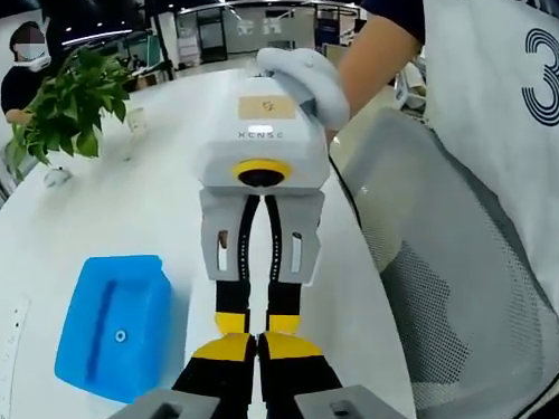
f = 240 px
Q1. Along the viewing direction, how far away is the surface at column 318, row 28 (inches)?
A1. About 174.1 in

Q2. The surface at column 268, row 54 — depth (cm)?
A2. About 10.8 cm

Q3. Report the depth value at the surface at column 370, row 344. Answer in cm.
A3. About 21.0 cm

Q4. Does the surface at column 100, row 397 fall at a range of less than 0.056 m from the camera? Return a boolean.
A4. False

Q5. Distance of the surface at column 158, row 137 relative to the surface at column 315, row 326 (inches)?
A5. About 24.6 in

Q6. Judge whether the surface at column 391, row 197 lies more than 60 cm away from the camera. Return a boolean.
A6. False

